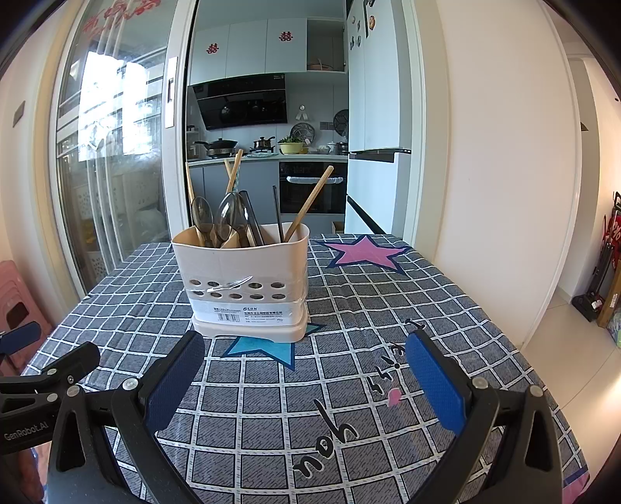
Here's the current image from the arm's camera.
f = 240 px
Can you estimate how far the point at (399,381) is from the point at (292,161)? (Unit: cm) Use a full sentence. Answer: The real-world distance between the point at (292,161) and the point at (399,381) is approximately 191.4 cm.
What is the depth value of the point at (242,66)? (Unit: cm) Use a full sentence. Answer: Relative to the camera, the point at (242,66) sits at a depth of 154.8 cm.
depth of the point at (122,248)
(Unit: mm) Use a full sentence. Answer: In camera coordinates, the point at (122,248) has a depth of 655 mm.
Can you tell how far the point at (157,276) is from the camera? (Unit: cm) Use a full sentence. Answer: From where the picture was taken, the point at (157,276) is about 43.6 cm away.
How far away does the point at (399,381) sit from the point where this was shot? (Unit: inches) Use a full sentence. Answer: The range from the camera to the point at (399,381) is 8.8 in.
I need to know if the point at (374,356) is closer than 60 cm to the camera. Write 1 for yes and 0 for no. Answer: 1
